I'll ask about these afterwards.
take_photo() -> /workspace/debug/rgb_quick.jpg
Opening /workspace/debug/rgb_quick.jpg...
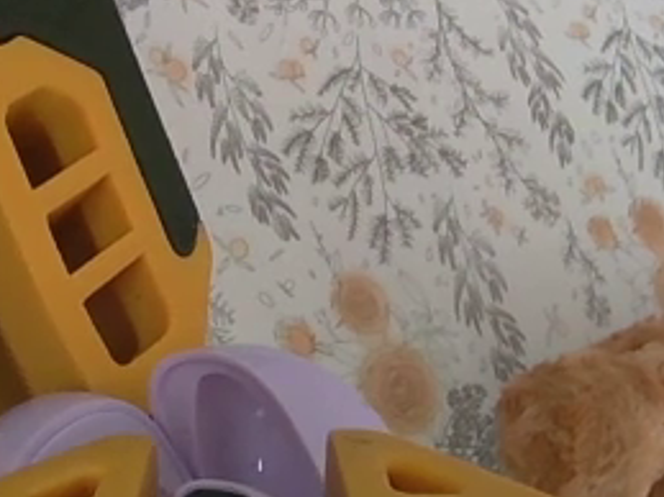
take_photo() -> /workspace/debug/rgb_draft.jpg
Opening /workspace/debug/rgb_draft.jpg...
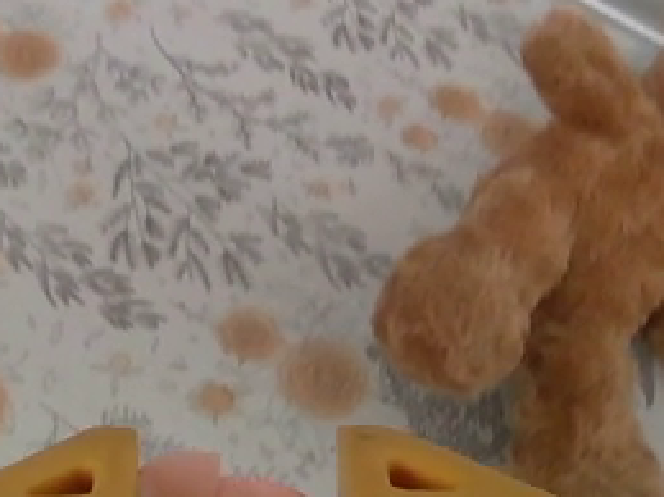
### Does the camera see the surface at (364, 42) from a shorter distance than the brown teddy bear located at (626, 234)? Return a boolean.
false

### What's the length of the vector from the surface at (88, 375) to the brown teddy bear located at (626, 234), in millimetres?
260 millimetres

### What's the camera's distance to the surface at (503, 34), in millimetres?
645 millimetres

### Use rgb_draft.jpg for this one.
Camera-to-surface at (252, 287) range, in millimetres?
521 millimetres

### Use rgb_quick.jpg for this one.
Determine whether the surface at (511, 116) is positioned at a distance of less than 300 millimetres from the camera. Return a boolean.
false

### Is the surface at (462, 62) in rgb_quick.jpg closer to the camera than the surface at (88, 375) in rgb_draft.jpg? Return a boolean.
false

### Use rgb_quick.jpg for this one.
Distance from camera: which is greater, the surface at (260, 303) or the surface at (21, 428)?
the surface at (260, 303)

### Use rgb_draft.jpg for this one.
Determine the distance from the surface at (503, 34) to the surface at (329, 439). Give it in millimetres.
297 millimetres

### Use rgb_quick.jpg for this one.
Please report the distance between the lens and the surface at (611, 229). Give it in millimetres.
571 millimetres

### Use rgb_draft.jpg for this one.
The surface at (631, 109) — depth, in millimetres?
493 millimetres

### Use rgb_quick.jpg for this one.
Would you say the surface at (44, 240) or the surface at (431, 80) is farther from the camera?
the surface at (431, 80)

